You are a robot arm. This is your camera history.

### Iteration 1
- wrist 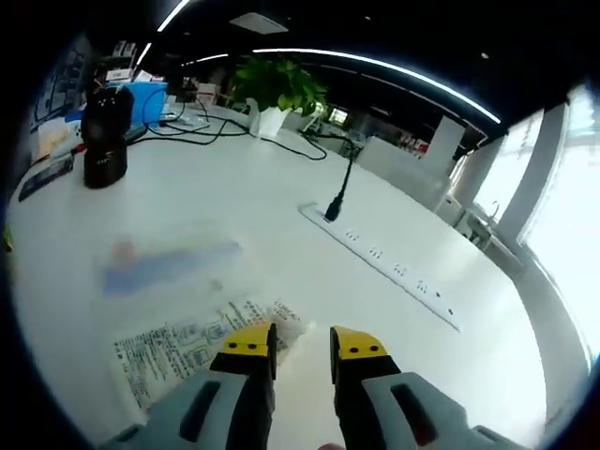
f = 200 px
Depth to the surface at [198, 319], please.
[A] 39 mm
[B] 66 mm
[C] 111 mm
[C] 111 mm

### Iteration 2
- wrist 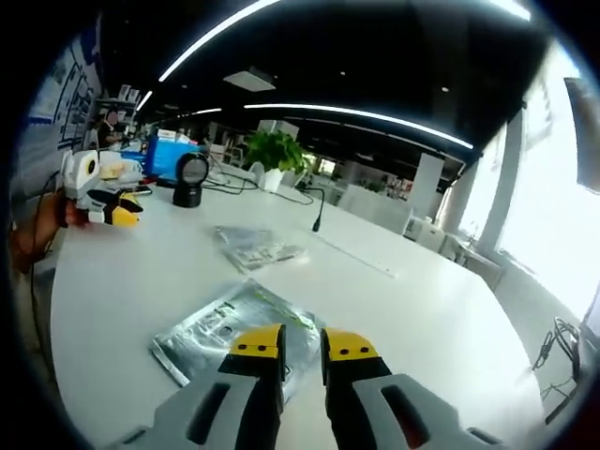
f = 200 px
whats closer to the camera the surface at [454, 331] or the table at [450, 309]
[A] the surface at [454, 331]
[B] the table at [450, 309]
[A] the surface at [454, 331]
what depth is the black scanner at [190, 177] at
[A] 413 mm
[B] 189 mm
[A] 413 mm
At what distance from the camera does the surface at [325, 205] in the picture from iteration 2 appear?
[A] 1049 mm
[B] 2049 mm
[A] 1049 mm
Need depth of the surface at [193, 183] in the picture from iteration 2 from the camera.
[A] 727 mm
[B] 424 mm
[B] 424 mm
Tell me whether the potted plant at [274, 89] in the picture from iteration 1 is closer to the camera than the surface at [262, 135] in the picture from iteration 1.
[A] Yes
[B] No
[A] Yes
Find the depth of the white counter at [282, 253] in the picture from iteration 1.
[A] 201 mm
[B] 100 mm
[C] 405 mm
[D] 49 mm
[A] 201 mm
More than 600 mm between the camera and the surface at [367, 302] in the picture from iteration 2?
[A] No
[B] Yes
[A] No
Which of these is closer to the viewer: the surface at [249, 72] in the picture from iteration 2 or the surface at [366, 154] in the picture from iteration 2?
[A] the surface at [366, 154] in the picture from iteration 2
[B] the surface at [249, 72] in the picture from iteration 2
[B] the surface at [249, 72] in the picture from iteration 2
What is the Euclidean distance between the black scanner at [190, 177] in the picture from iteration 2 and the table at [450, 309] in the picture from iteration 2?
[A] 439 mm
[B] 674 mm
[B] 674 mm
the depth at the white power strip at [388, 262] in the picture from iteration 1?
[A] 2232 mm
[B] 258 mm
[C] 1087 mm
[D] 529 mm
[B] 258 mm
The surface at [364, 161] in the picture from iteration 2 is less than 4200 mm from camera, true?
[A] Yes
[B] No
[B] No
